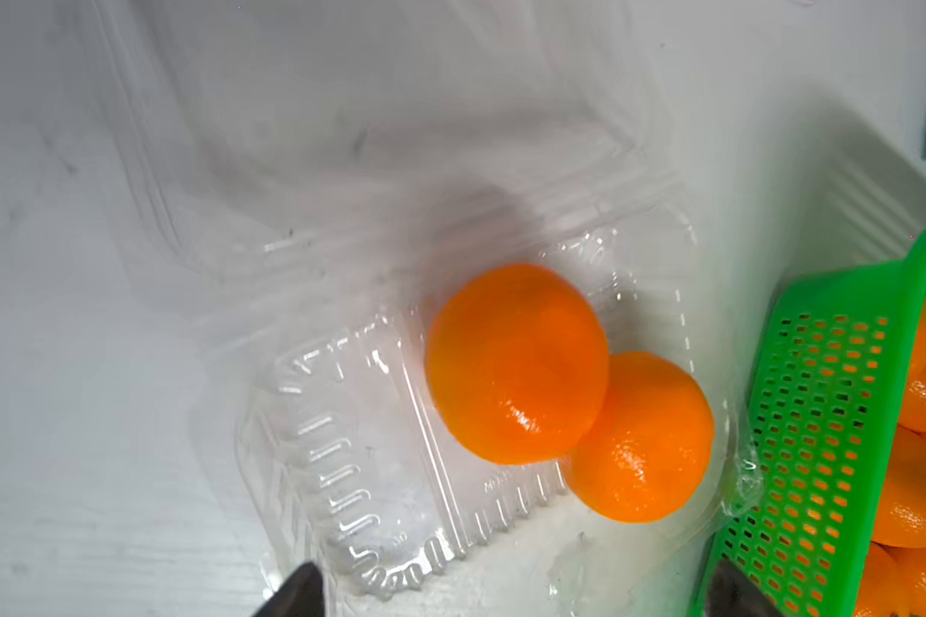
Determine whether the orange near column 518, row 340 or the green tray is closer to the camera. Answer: The orange
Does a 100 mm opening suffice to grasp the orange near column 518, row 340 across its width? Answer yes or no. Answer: Yes
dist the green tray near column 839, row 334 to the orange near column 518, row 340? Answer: 201 mm
